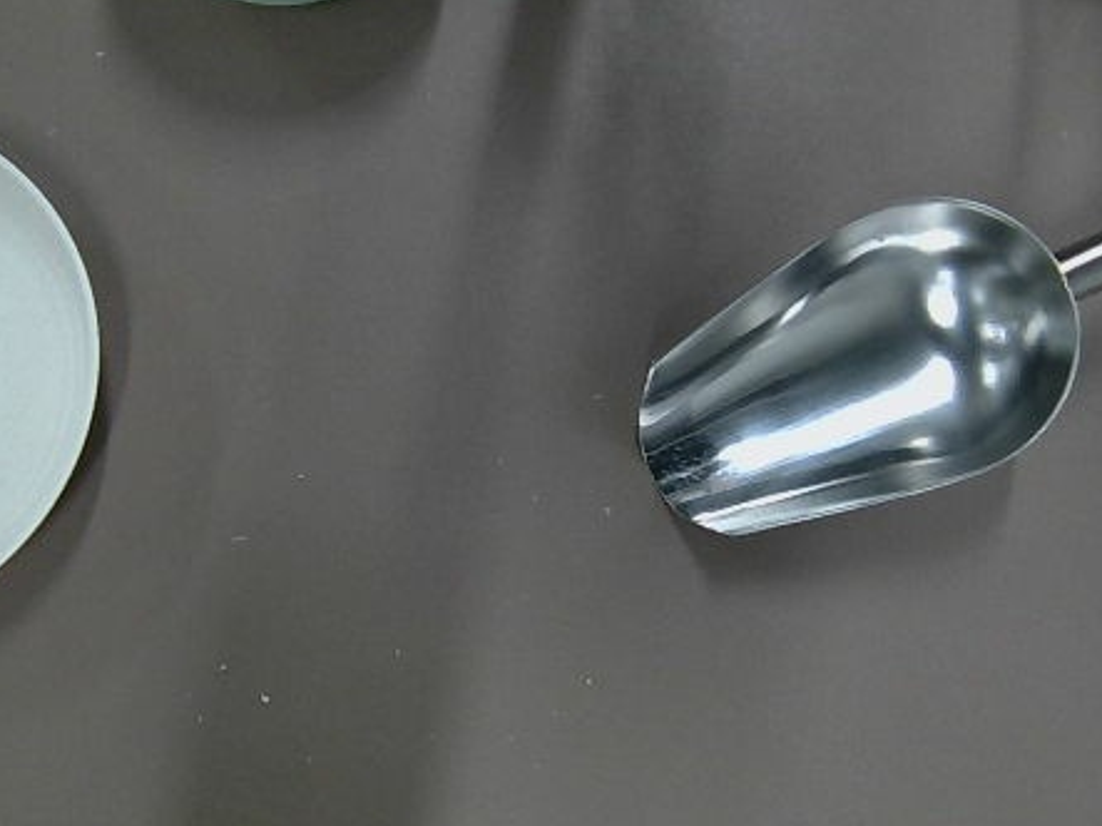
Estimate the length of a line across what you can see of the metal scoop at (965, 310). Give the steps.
Real size ≈ 9.1 cm
Endpoints: (929, 200), (1014, 455)
Size in the image = √((1014 − 929)² + (455 − 200)²) = 269 px
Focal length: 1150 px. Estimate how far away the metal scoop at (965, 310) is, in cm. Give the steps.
Depth = focal length × real size ÷ size in the image = 1150 × 9.1 ÷ 269 = 38.9 cm
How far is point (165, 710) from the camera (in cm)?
42.0
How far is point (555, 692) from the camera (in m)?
0.41
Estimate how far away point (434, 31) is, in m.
0.45
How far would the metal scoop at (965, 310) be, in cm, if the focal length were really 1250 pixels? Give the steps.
Depth = focal length × real size ÷ size in the image = 1250 × 9.1 ÷ 269 = 42.3 cm
